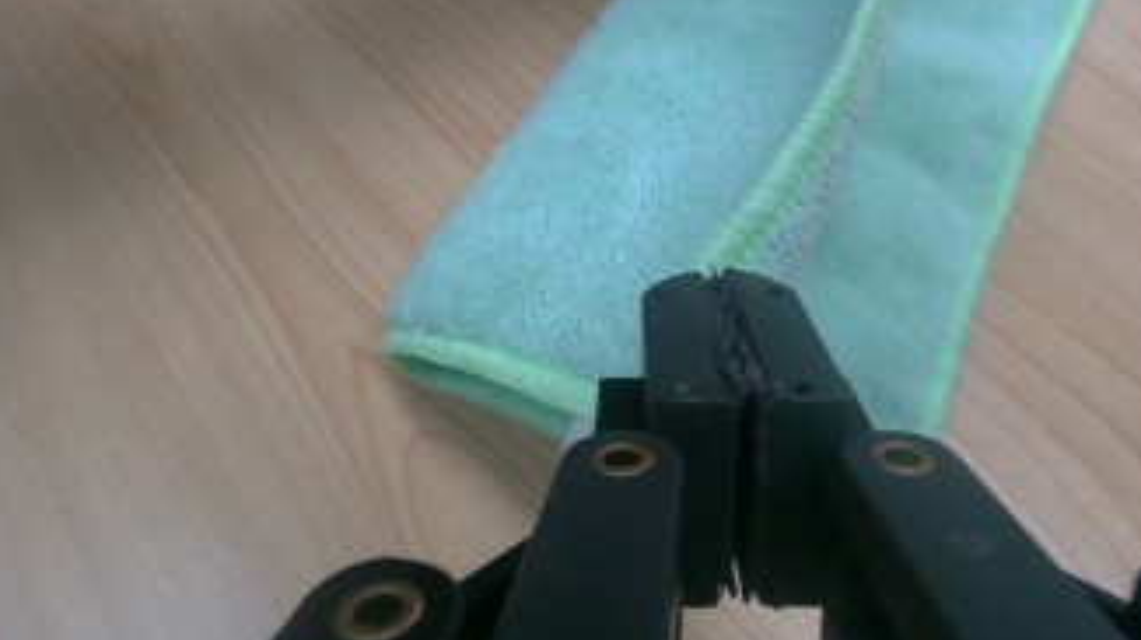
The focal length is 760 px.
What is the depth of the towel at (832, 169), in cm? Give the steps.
True span: about 13.4 cm
Edge pixels: (560, 73), (1000, 228)
Span in the image = sqrt((1000 - 560)^2 + (228 - 73)^2) = 467 px
Distance = focal length * true span / span in the image = 760 * 13.4 / 467 = 21.8 cm
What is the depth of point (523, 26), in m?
0.252
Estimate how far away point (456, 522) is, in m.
0.171
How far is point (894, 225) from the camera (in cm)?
20.3
